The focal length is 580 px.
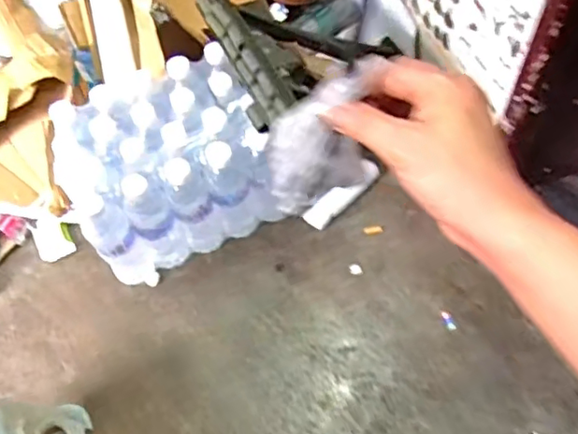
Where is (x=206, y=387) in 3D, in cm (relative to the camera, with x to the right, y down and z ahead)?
(-12.1, 25.0, 85.0)

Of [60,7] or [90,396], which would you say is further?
[60,7]

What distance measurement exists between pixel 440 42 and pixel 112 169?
587 mm

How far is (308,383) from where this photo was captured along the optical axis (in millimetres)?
849

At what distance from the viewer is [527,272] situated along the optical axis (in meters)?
0.326

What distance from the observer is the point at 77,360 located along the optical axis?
89.1 centimetres

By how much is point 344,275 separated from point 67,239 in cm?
47.5

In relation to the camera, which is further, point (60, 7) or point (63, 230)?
point (60, 7)

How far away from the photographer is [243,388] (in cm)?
84.7

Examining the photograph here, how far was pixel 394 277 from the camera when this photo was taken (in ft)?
3.043

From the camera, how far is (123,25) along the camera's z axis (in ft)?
3.490

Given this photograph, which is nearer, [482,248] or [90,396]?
[482,248]

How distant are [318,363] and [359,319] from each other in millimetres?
95

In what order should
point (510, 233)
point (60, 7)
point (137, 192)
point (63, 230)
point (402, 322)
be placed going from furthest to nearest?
point (60, 7)
point (63, 230)
point (402, 322)
point (137, 192)
point (510, 233)

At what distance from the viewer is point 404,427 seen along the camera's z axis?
809 mm

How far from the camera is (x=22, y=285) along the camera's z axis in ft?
3.162

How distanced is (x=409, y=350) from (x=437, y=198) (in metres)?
0.574

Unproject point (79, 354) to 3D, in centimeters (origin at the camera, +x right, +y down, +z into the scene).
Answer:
(-32.5, 21.2, 89.8)

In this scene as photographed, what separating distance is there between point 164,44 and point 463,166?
66.0 cm

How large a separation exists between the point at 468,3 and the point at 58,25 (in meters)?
0.748

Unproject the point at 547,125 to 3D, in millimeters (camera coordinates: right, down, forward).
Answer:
(369, -130, 828)

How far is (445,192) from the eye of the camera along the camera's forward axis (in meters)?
0.338

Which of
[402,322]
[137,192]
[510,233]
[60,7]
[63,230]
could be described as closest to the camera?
[510,233]
